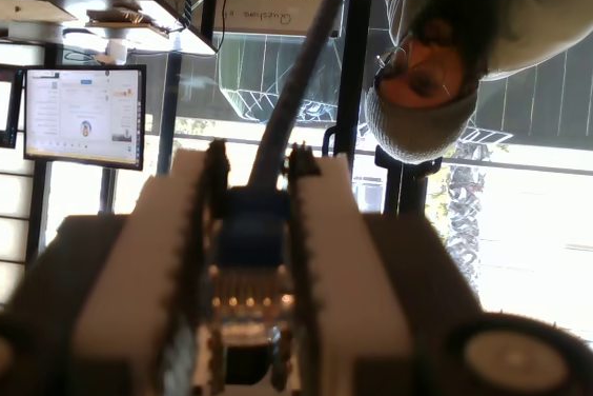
Operator: For this image, determine the depth of the lit monitor. Tell me briefly.
Robot: 6.9 ft from the camera.
Operator: Determine the physical width of the lit monitor. Tell me briefly.
Robot: Best guess: 1.0 ft.
Operator: How far from the camera would you say the person is? Tell me briefly.
Robot: It's roughly 3.7 ft from the lens.
